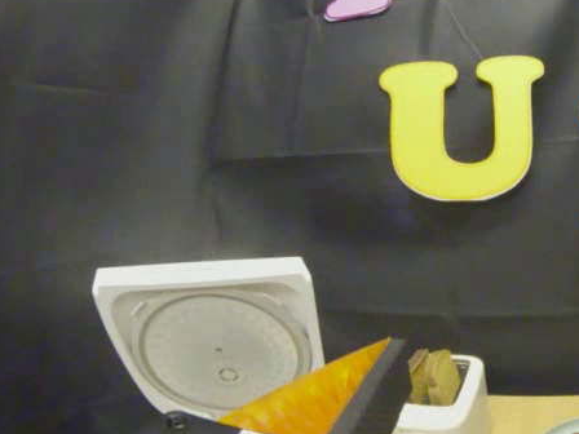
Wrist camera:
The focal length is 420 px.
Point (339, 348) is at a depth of 1011 millimetres.
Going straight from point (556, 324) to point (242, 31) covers 1219 millimetres.
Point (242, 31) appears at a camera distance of 1155 millimetres.
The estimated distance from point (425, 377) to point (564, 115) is 615 millimetres.
